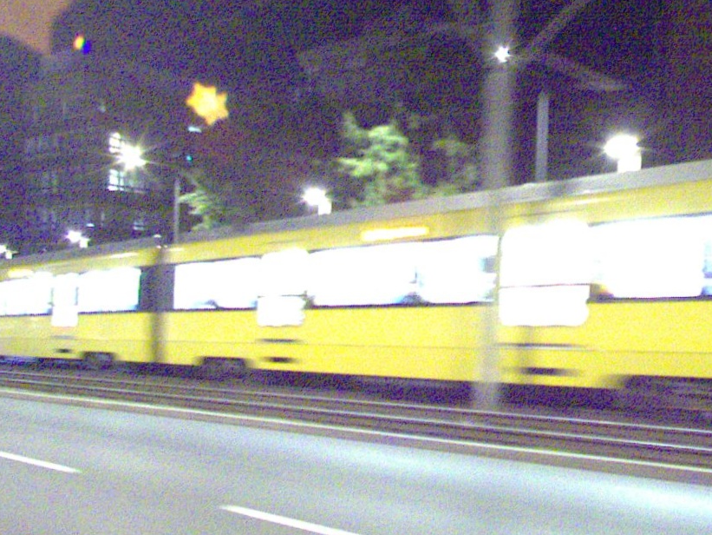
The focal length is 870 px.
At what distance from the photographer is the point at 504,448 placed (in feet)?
32.4

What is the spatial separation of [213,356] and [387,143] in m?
17.7

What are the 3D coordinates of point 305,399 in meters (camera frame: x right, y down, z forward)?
(-1.00, 2.65, 18.17)

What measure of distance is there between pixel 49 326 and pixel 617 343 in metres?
20.8

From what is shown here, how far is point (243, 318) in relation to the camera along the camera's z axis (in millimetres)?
20288

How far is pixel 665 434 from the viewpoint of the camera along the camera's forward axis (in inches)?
401

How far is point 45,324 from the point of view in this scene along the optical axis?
2882 centimetres

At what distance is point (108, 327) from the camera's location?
25.5m

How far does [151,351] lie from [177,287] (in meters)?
2.06

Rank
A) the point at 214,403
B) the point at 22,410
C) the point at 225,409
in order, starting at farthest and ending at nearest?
the point at 214,403, the point at 22,410, the point at 225,409

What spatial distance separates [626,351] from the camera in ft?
40.7

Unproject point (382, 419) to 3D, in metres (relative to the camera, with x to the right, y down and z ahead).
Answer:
(0.44, 2.36, 13.79)

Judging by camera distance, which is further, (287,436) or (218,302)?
(218,302)

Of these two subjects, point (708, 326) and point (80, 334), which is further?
point (80, 334)

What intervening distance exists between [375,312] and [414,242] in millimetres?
1614

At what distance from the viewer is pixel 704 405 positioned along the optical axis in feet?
37.8

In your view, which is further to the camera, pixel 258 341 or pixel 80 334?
pixel 80 334

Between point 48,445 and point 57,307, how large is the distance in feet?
58.4

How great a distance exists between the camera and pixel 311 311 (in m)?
22.4

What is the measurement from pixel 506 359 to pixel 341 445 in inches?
194

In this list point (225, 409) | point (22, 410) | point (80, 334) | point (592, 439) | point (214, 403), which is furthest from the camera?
point (80, 334)

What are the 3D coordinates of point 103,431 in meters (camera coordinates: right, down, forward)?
(-3.43, 2.21, 12.49)

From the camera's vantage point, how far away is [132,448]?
10.6 m
